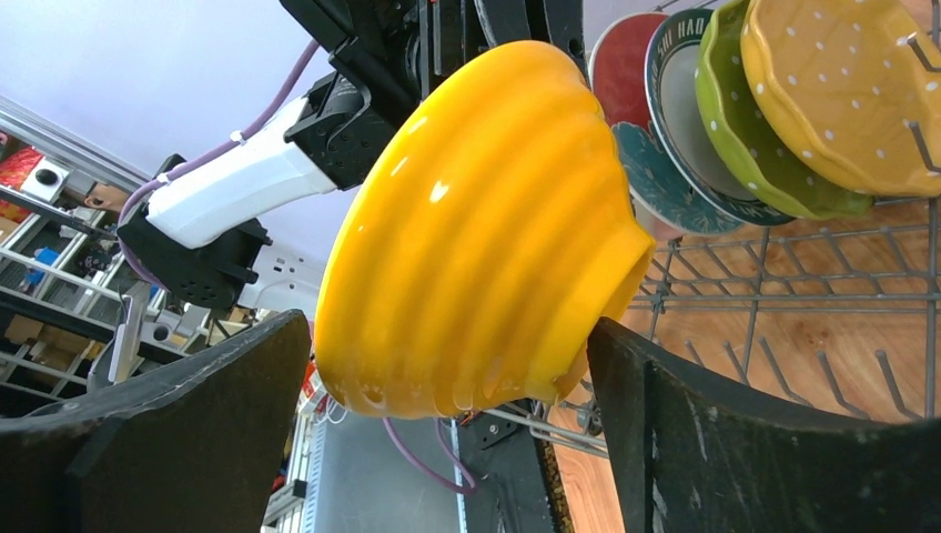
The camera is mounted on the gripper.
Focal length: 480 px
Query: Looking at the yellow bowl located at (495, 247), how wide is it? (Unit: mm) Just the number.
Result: 62
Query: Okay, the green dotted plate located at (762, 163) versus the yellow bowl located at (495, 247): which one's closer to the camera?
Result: yellow bowl
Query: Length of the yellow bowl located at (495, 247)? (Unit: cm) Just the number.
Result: 9.9
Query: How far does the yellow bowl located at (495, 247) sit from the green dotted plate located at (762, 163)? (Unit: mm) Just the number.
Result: 310
